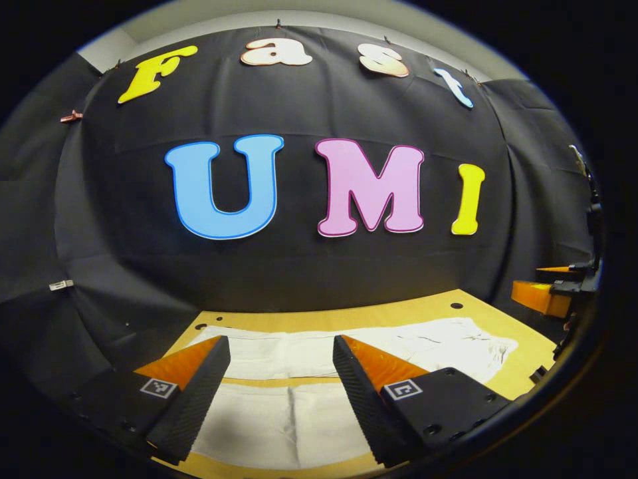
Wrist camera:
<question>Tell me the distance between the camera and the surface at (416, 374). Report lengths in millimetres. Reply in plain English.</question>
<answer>The camera is separated from the surface at (416, 374) by 83 mm.</answer>
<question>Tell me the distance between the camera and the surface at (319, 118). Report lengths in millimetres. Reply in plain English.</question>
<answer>The camera is separated from the surface at (319, 118) by 503 mm.</answer>
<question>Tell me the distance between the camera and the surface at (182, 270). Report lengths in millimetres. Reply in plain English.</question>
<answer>The camera is separated from the surface at (182, 270) by 572 mm.</answer>
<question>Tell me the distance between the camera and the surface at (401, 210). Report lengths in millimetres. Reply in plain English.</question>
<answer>The camera is separated from the surface at (401, 210) by 608 mm.</answer>
